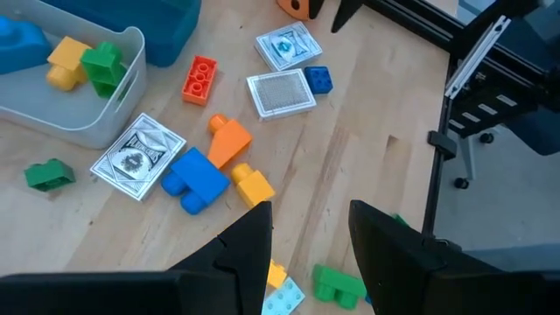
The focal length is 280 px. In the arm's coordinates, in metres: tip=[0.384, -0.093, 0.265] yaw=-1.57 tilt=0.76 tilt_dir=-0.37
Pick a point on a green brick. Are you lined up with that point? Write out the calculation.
Green brick: pixel (49, 175)
Where the gripper would land if lowered vertically: (220, 247)
Error right in the image ≈ -0.184 m
Error up in the image ≈ 0.066 m
Image right, in the arm's axes = (cos(yaw), sin(yaw)) = (cos(-1.57), sin(-1.57)) = (0.001, -1.000)
Image up, in the arm's axes = (-sin(yaw), cos(yaw)) = (1.000, 0.001)
Move = error right · image right + error up · image up = -0.184 · (0.001, -1.000) + 0.066 · (1.000, 0.001) = (0.066, 0.184) m
Target = tip + move = (0.384, -0.093) + (0.066, 0.184) = (0.450, 0.091) m
Length of the move = √(0.066² + 0.184²) = 0.195 m
Lined up (within 0.02 m)? 0.195 ≥ 0.02, so no
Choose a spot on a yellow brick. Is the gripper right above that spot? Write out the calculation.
Yellow brick: pixel (276, 272)
Where the gripper would land if lowered vertically: (220, 247)
Error right in the image ≈ 0.062 m
Error up in the image ≈ -0.029 m
Image right, in the arm's axes = (cos(yaw), sin(yaw)) = (cos(-1.57), sin(-1.57)) = (0.001, -1.000)
Image up, in the arm's axes = (-sin(yaw), cos(yaw)) = (1.000, 0.001)
Move = error right · image right + error up · image up = 0.062 · (0.001, -1.000) + (-0.029) · (1.000, 0.001) = (-0.029, -0.062) m
Target = tip + move = (0.384, -0.093) + (-0.029, -0.062) = (0.355, -0.155) m
Length of the move = √((-0.029)² + (-0.062)²) = 0.068 m
Lined up (within 0.02 m)? 0.068 ≥ 0.02, so no
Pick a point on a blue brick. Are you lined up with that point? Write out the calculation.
Blue brick: pixel (318, 75)
Where the gripper would land if lowered vertically: (220, 247)
Error right in the image ≈ 0.127 m
Error up in the image ≈ 0.256 m
Image right, in the arm's axes = (cos(yaw), sin(yaw)) = (cos(-1.57), sin(-1.57)) = (0.001, -1.000)
Image up, in the arm's axes = (-sin(yaw), cos(yaw)) = (1.000, 0.001)
Move = error right · image right + error up · image up = 0.127 · (0.001, -1.000) + 0.256 · (1.000, 0.001) = (0.256, -0.127) m
Target = tip + move = (0.384, -0.093) + (0.256, -0.127) = (0.640, -0.220) m
Length of the move = √(0.256² + (-0.127)²) = 0.286 m
Lined up (within 0.02 m)? 0.286 ≥ 0.02, so no
